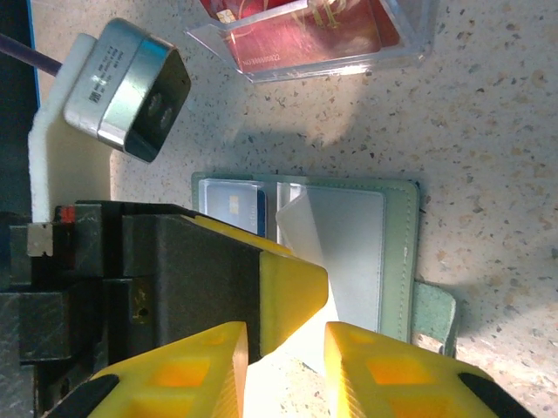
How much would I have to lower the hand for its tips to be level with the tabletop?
7.5 cm

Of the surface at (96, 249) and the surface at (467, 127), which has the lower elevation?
the surface at (467, 127)

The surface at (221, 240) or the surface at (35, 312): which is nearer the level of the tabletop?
the surface at (221, 240)

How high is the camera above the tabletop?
13.8 cm

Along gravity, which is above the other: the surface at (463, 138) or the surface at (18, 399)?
the surface at (18, 399)

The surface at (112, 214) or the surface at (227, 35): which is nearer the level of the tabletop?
the surface at (227, 35)

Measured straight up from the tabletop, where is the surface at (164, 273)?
8.8 cm

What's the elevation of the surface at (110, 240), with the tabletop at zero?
9.9 cm

